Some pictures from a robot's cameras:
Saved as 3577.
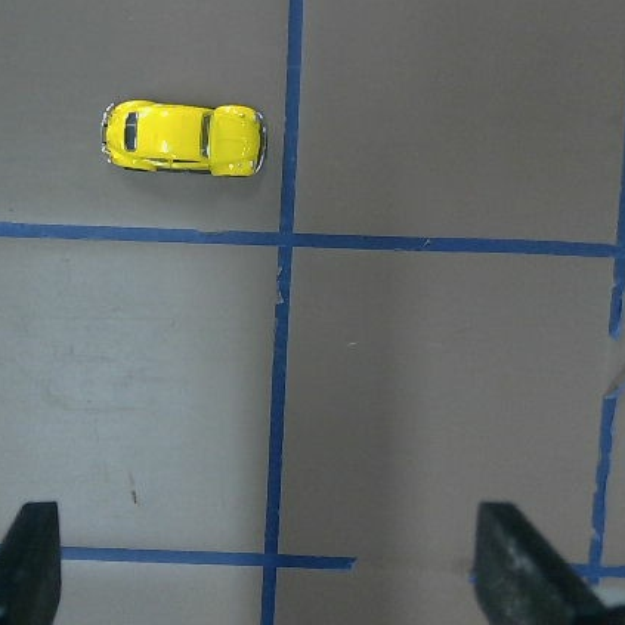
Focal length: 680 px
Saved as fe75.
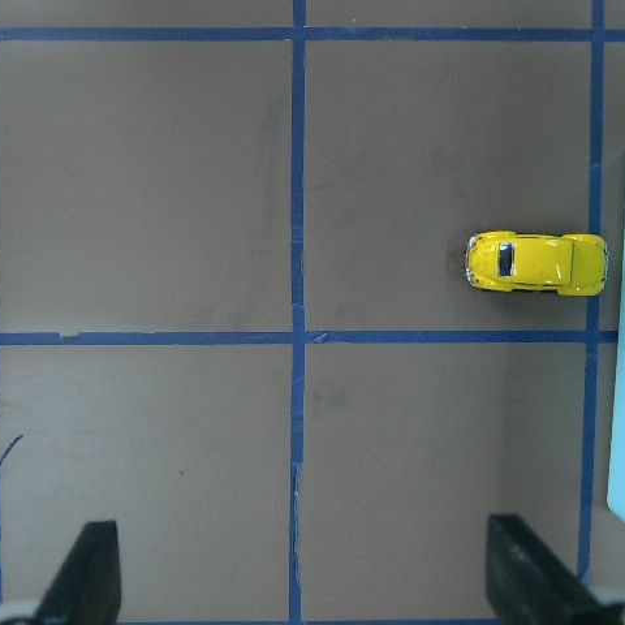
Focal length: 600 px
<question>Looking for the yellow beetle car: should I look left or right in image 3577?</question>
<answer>left</answer>
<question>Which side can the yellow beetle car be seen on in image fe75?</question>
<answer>right</answer>
